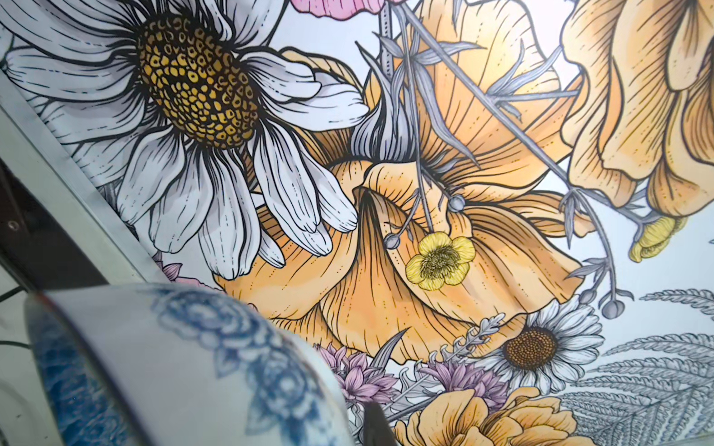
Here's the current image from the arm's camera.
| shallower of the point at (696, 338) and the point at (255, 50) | point at (255, 50) |
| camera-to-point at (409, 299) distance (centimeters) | 31.2 |
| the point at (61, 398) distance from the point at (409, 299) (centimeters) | 26.8 |
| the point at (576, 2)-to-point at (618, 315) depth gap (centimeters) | 8.5 |
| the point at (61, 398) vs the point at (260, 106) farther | point at (260, 106) |
